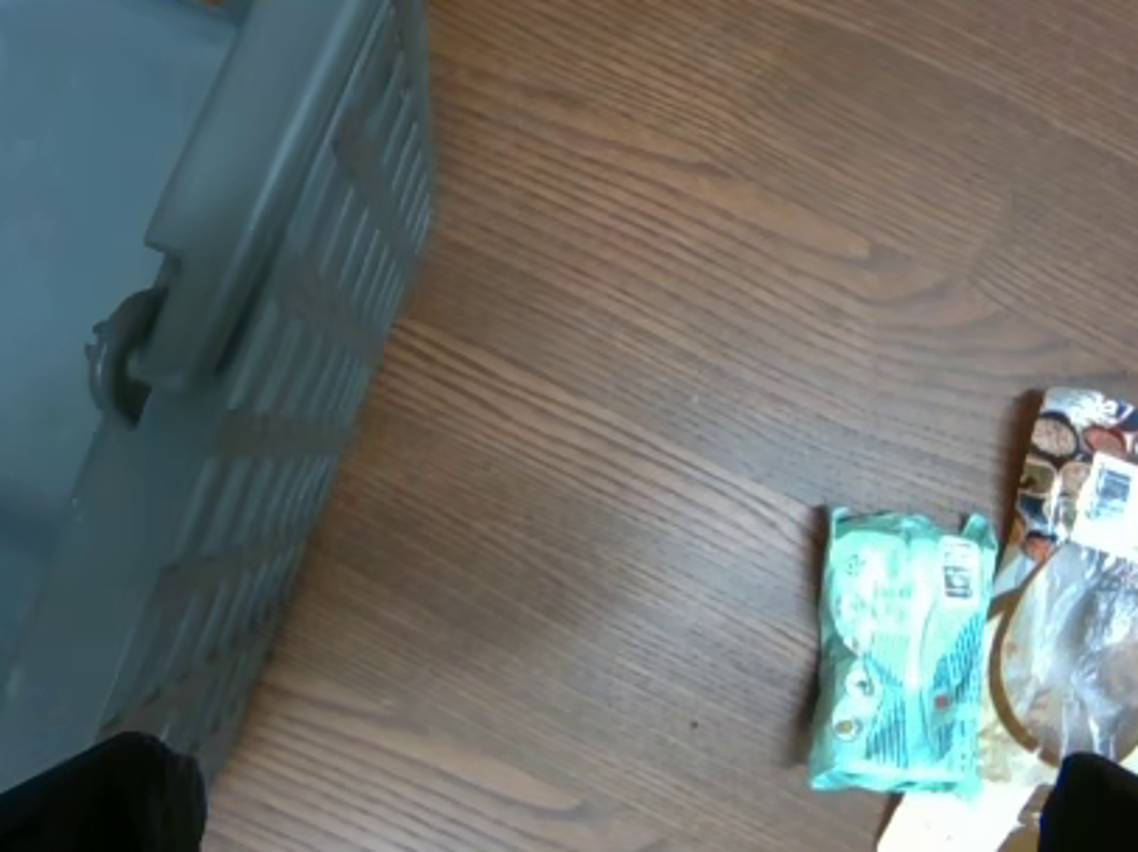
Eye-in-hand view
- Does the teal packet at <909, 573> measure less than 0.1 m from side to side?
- Yes.
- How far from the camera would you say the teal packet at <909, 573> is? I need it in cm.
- 38.9 cm.
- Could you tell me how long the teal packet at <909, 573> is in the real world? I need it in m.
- 0.115 m.
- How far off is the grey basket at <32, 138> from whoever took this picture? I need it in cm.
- 38.1 cm.
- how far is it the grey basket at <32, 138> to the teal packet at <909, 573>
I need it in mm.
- 415 mm.
